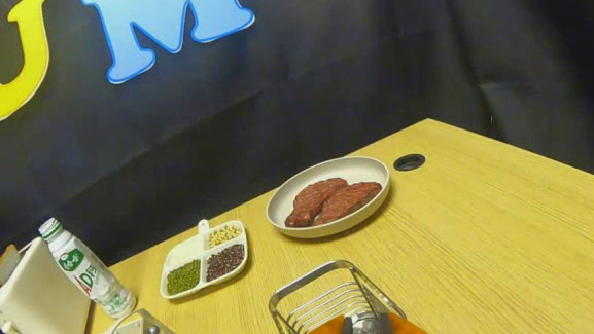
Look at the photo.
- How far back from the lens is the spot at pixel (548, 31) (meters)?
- About 0.538 m.
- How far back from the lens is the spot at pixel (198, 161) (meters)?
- About 0.748 m.
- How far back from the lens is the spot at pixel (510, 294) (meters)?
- About 0.225 m.
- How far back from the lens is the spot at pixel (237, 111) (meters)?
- About 0.751 m.
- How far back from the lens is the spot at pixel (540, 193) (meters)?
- About 0.329 m.
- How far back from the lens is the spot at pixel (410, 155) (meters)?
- About 0.595 m.
